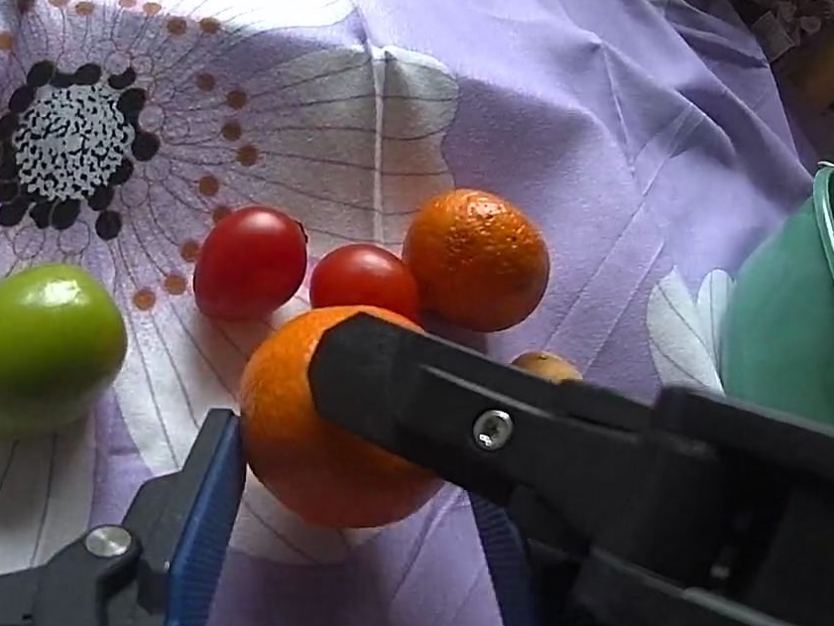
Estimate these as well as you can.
In relation to the green fruit at 44,343, is the tomato at 253,254 right or left in the image? Answer: Right.
Is the tomato at 253,254 narrow enough to fit between gripper fingers that open to 55 millimetres? Yes or no? Answer: Yes.
